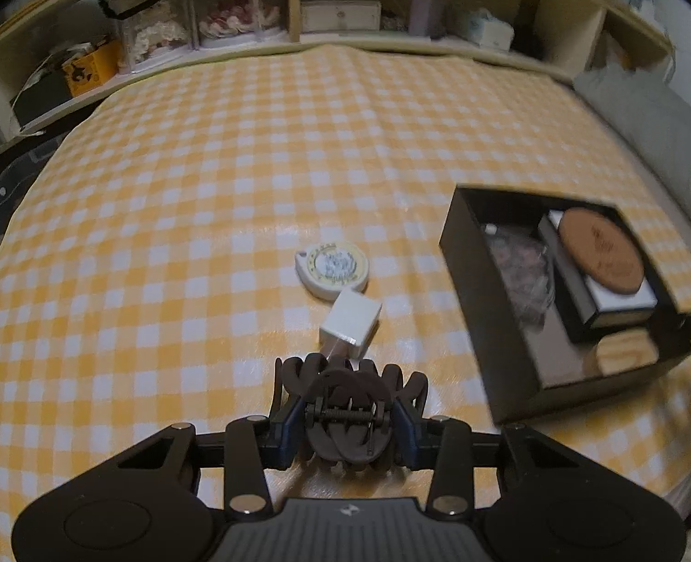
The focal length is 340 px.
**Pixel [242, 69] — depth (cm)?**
49.2

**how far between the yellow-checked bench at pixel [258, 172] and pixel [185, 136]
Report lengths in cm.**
13.8

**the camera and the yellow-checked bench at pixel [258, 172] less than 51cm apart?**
yes

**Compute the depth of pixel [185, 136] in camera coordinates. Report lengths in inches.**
14.9

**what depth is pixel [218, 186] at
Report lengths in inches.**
13.0

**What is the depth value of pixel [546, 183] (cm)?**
37.9

